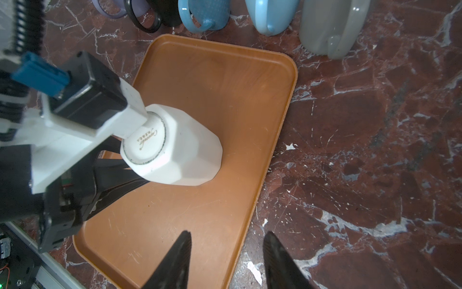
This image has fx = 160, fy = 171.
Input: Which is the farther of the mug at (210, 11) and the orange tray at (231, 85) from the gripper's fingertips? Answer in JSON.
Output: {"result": "mug"}
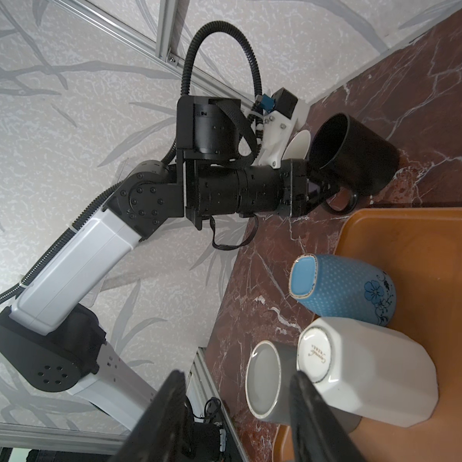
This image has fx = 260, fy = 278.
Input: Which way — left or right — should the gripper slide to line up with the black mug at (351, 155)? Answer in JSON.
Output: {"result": "right"}
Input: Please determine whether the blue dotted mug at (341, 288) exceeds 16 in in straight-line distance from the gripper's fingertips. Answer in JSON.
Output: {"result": false}
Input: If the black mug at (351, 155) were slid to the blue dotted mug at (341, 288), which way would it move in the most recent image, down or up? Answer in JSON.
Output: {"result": "down"}
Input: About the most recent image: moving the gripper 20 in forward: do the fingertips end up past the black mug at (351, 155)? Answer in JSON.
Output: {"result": true}
